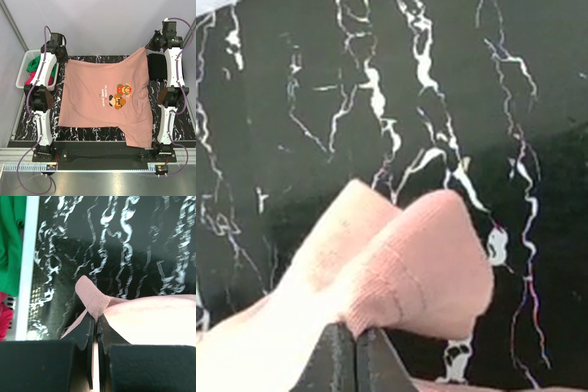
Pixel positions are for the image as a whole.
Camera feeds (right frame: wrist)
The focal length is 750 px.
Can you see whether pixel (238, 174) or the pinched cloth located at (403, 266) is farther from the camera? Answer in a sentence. Between pixel (238, 174) and the pinched cloth located at (403, 266), the greater distance from the camera belongs to pixel (238, 174).
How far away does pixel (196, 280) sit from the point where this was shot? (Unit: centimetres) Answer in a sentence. The range from the camera to pixel (196, 280) is 50.4 centimetres.
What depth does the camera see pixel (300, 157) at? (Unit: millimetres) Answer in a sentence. Seen from the camera, pixel (300, 157) lies at a depth of 470 millimetres.
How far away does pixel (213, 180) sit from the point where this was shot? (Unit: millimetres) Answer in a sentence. From the viewpoint of this photo, pixel (213, 180) is 500 millimetres away.
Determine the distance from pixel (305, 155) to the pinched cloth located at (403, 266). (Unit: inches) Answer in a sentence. Measured in 3D, the distance from pixel (305, 155) to the pinched cloth located at (403, 266) is 11.5 inches.
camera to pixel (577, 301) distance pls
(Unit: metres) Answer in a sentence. Along the camera's viewing axis, pixel (577, 301) is 0.391 metres out.
